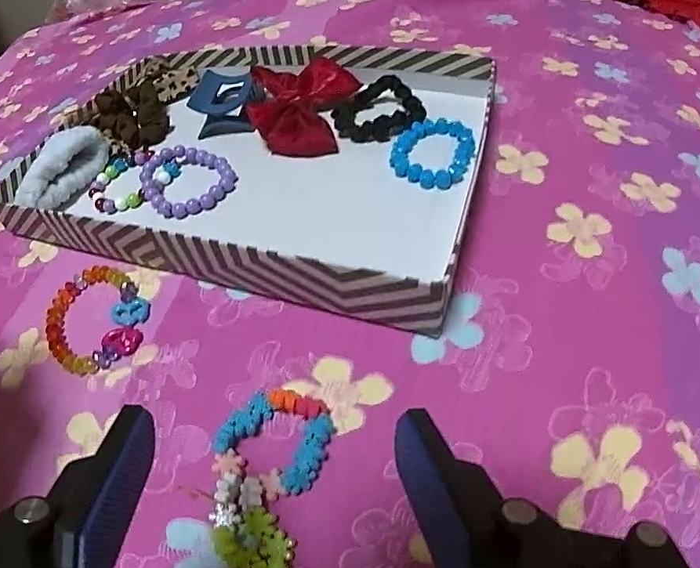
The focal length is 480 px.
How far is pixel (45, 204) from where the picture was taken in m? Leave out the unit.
0.292
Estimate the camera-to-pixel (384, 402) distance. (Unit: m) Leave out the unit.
0.195
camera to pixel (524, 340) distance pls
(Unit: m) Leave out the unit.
0.207
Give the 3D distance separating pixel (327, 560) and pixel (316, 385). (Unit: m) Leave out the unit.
0.076
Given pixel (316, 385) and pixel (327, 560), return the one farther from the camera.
pixel (316, 385)
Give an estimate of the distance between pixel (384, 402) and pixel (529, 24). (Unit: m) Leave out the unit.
0.467
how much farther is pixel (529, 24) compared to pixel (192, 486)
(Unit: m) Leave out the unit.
0.280
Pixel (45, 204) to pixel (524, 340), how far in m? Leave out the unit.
0.320
